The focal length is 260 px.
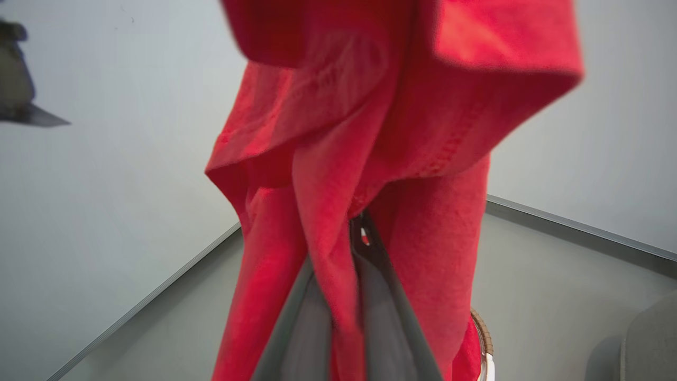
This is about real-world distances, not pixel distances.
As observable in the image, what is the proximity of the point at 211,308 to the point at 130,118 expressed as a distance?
0.415 metres

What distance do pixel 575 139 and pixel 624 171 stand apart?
101mm

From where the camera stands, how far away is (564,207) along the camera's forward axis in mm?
537

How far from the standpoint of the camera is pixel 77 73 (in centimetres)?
34.0

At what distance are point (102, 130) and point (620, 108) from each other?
820mm

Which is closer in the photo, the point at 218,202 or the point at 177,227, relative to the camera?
the point at 177,227

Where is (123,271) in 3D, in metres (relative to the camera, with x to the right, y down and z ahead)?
(-0.405, 0.153, 0.476)

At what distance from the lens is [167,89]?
43.9 centimetres

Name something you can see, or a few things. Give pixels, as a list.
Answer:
- basket [482, 332]

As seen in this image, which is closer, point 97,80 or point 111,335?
point 97,80

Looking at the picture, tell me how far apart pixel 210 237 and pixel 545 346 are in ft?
2.342

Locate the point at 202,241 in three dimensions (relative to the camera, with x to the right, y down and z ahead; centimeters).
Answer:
(-31.4, 12.0, 59.8)

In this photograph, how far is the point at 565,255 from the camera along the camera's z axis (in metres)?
0.581

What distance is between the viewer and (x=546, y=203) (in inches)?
21.90

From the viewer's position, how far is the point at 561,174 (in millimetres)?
506

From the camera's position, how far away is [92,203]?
40.4cm

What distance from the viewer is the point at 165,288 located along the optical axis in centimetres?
56.1

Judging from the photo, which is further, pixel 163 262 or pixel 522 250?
pixel 522 250
